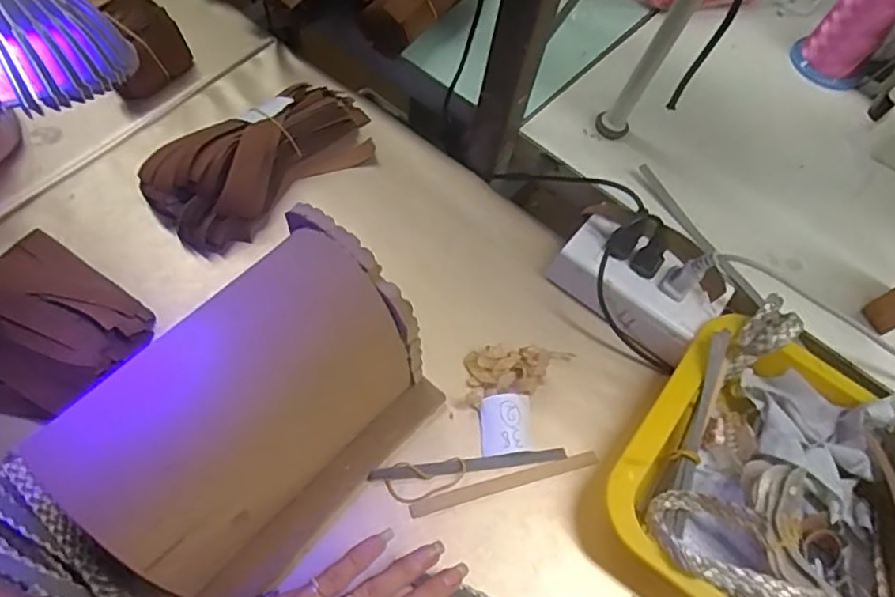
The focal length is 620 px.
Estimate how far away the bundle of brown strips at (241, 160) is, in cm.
49.9
